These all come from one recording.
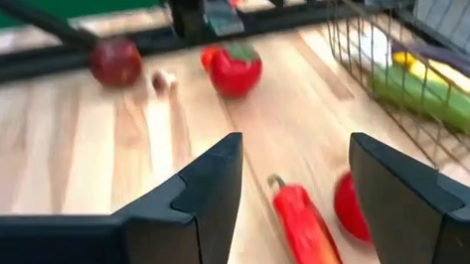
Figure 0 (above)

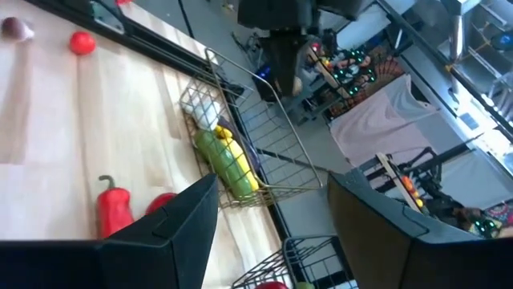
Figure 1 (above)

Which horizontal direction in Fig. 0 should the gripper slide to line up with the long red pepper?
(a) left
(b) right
b

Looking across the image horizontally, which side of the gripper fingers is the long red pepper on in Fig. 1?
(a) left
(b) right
a

